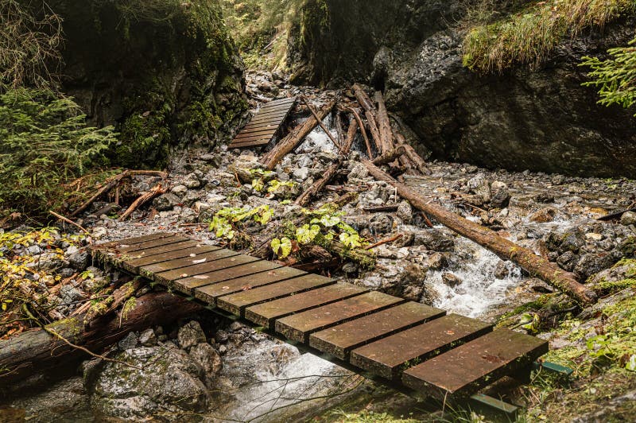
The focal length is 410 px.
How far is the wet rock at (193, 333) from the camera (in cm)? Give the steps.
Edges: (177, 341), (203, 331)
Actual span: about 29.1 cm
Apparent span = sqrt((203 - 177)^2 + (341 - 331)^2) = 28 px
Depth = focal length * actual span / apparent span = 410 * 29.1 / 28 = 426.1 cm
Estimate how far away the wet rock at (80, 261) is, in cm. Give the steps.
Edges: (67, 260), (90, 260)
Actual span: about 26.9 cm
Apparent span = 90 - 67 = 23 px
Depth = focal length * actual span / apparent span = 410 * 26.9 / 23 = 479.5 cm
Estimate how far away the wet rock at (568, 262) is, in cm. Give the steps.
Edges: (558, 256), (574, 266)
Actual span: about 23.5 cm
Apparent span = sqrt((574 - 558)^2 + (266 - 256)^2) = 19 px
Depth = focal length * actual span / apparent span = 410 * 23.5 / 19 = 507.1 cm
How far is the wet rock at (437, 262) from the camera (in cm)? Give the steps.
Edges: (426, 260), (448, 260)
Actual span: about 31.4 cm
Apparent span = 448 - 426 = 22 px
Depth = focal length * actual span / apparent span = 410 * 31.4 / 22 = 585.2 cm
